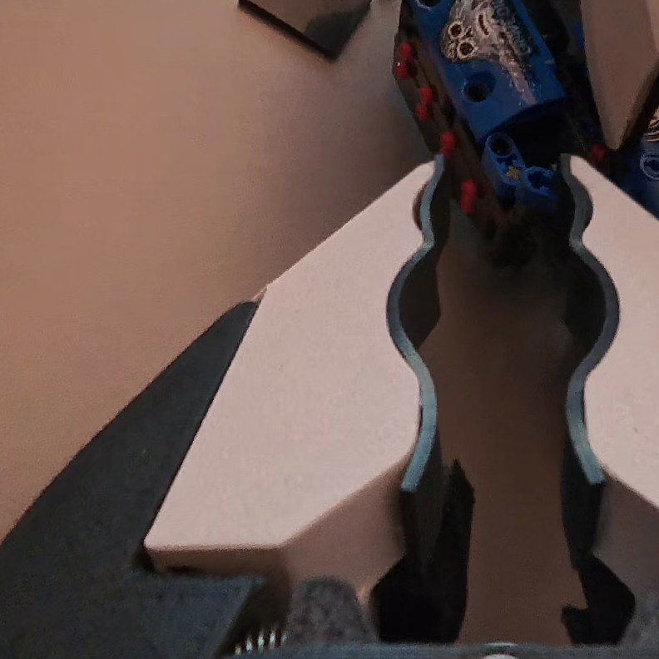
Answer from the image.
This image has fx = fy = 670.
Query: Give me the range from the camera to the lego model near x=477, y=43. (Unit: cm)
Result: around 15.7 centimetres
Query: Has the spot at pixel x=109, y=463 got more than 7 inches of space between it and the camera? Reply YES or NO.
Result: NO
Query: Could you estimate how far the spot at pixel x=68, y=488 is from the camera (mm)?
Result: around 81 millimetres
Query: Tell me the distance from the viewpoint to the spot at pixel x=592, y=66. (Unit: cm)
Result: around 12.8 centimetres
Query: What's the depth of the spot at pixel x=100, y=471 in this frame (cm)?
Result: around 8.2 centimetres
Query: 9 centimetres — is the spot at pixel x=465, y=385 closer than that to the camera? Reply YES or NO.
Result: NO
